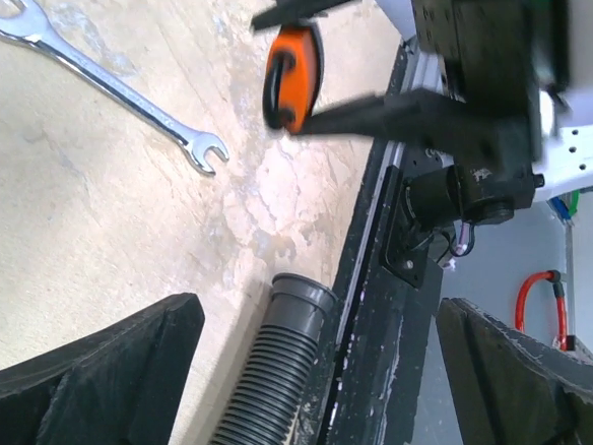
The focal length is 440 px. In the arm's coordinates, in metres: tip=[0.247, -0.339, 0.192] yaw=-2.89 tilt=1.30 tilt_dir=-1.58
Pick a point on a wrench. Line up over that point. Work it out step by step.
Wrench: pixel (27, 30)
Spot straight below the gripper: (125, 343)
Gap right in the image ≈ -0.093 m
Gap up in the image ≈ 0.178 m
Image right, in the arm's axes = (cos(yaw), sin(yaw)) = (cos(-2.89), sin(-2.89)) = (-0.969, -0.249)
Image up, in the arm's axes = (-sin(yaw), cos(yaw)) = (0.249, -0.969)
Move = gap right * image right + gap up * image up = -0.093 * (-0.969, -0.249) + 0.178 * (0.249, -0.969) = (0.134, -0.149) m
Target = tip + move = (0.247, -0.339) + (0.134, -0.149) = (0.381, -0.488) m
Distance to move = sqrt(0.134^2 + (-0.149)^2) = 0.200 m
Lined up before the move (within 0.02 m)? 0.200 >= 0.02, so no
